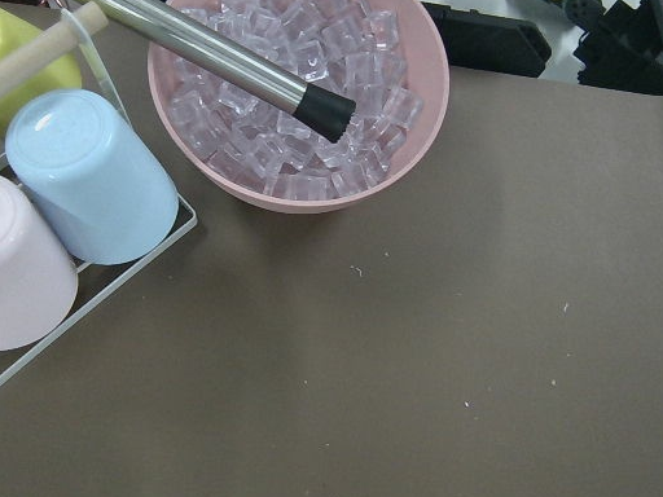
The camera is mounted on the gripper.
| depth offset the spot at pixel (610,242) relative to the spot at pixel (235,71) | 4 inches |
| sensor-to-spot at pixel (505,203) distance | 19 inches |
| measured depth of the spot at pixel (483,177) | 19 inches |
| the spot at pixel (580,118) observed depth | 20 inches |
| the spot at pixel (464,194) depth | 19 inches |
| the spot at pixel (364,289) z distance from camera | 18 inches |
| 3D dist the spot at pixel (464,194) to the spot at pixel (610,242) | 5 inches |
